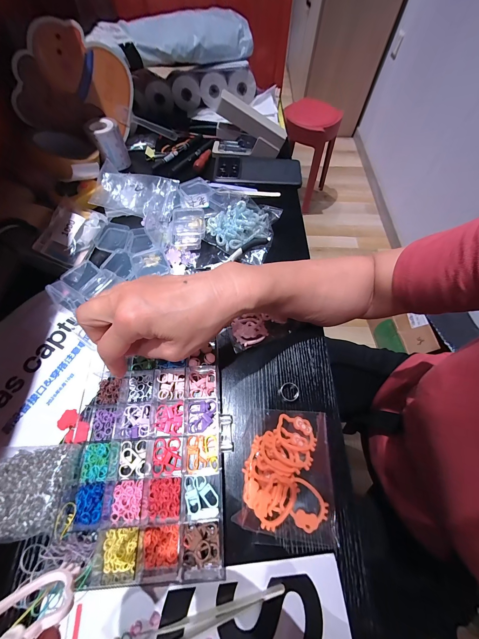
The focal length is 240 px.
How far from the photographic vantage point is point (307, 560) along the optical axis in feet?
0.682

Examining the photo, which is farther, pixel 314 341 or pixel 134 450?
pixel 314 341

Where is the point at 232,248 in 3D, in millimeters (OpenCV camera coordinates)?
(-10, -106, 362)

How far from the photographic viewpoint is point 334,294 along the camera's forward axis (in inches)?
10.80

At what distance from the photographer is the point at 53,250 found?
1.134ft

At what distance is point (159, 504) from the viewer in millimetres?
220

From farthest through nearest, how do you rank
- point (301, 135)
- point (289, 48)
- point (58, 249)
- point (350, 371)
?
1. point (289, 48)
2. point (301, 135)
3. point (350, 371)
4. point (58, 249)

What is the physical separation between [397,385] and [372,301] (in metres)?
0.224

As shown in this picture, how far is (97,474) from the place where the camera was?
230 millimetres

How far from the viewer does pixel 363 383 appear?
0.521m

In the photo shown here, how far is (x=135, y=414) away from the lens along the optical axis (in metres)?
0.255

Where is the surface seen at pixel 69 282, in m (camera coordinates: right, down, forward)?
(-0.235, -0.051, 0.333)

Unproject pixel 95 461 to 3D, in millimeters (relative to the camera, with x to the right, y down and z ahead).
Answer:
(-140, 138, 234)

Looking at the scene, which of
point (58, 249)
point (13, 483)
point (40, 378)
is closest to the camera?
point (13, 483)

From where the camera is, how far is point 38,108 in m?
0.389

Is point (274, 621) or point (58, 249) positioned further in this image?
point (58, 249)

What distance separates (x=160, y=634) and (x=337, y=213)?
161.2 cm

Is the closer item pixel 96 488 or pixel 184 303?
pixel 184 303

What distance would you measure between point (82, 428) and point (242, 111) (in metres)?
0.516

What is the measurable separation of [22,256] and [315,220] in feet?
4.580

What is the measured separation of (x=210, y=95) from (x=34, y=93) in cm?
30.7

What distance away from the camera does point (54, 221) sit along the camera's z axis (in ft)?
1.133

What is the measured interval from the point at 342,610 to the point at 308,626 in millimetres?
30
